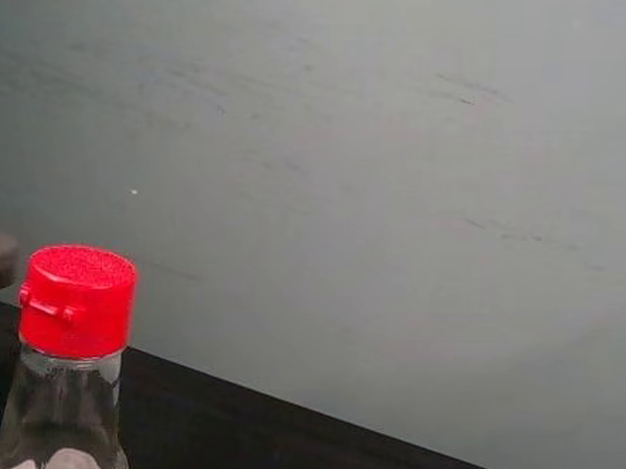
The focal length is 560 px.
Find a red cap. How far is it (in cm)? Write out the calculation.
Pixel: (78, 289)
Edges: (20, 293), (130, 310)
Apparent size = sqrt((130 - 20)^2 + (310 - 293)^2) = 111 px
Actual size: about 2.9 cm
Depth = focal length * actual size / apparent size = 560 * 2.9 / 111 = 14.6 cm
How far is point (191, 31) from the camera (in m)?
0.647
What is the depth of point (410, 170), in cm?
65.9
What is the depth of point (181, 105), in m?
0.675
